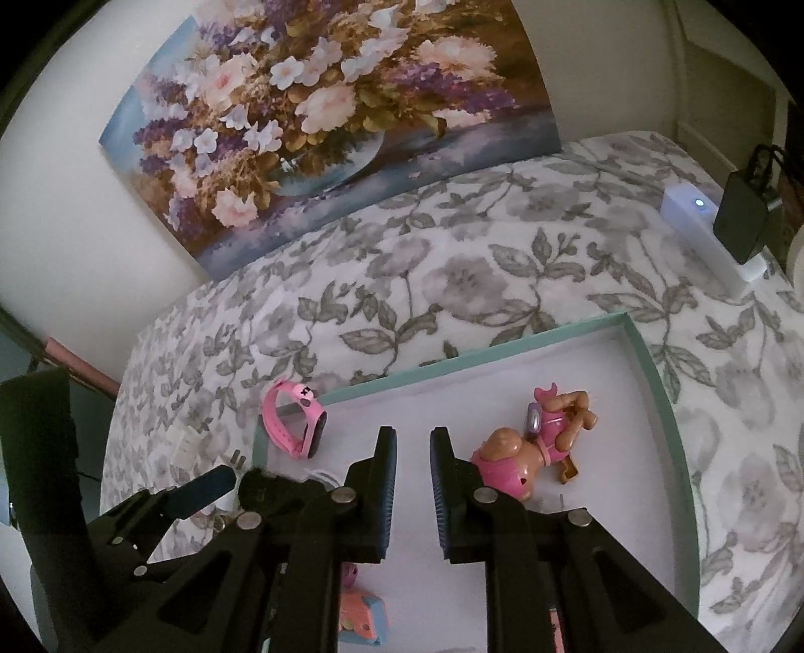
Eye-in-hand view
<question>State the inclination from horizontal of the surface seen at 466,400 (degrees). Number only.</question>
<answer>5</answer>
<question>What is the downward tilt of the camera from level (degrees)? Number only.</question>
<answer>50</answer>
